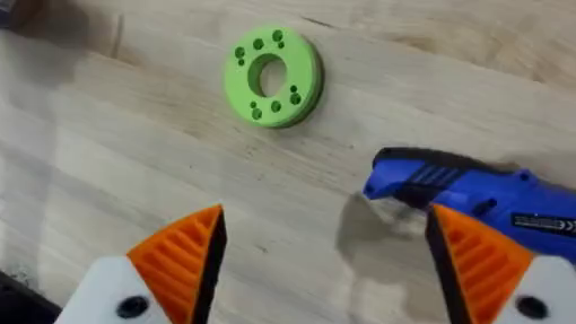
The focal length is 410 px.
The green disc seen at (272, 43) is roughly 90 mm across.
